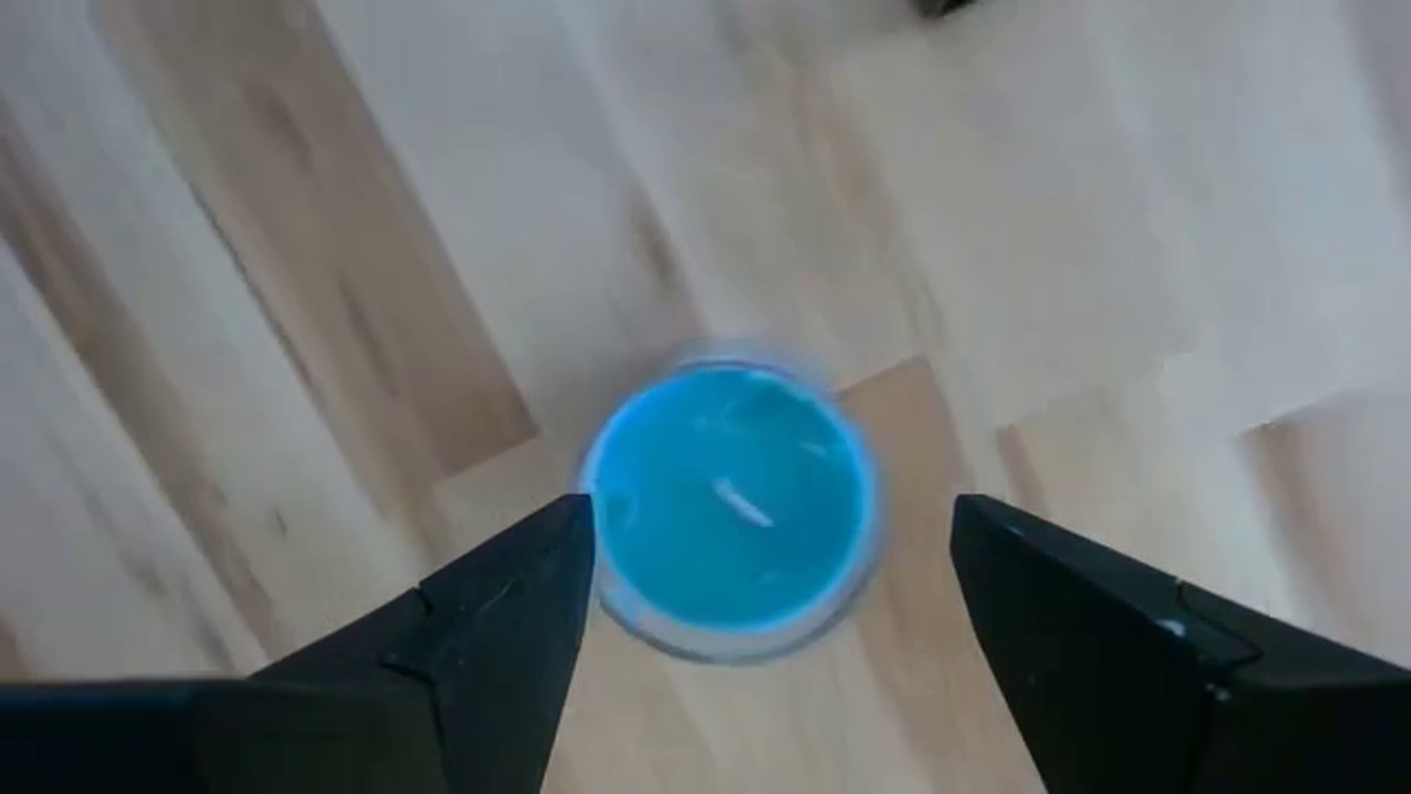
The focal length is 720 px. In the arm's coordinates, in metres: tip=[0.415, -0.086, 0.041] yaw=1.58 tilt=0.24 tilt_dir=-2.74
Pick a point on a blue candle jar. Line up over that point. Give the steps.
Blue candle jar: at (728, 477)
Spot straight below the gripper: (788, 497)
Error right in the image ~ -0.010 m
Error up in the image ~ 0.003 m
Image right, in the arm's axes = (cos(yaw), sin(yaw)) = (cos(1.58), sin(1.58)) = (-0.009, 1.000)
Image up, in the arm's axes = (-sin(yaw), cos(yaw)) = (-1.000, -0.009)
Move = error right * image right + error up * image up = -0.010 * (-0.009, 1.000) + 0.003 * (-1.000, -0.009) = (-0.003, -0.010) m
New position = tip + move = (0.415, -0.086) + (-0.003, -0.010) = (0.412, -0.096) m
Length of the move = sqrt((-0.003)**2 + (-0.010)**2) = 0.010 m
Lined up before the move (within 0.02 m)? 0.010 < 0.02, so yes
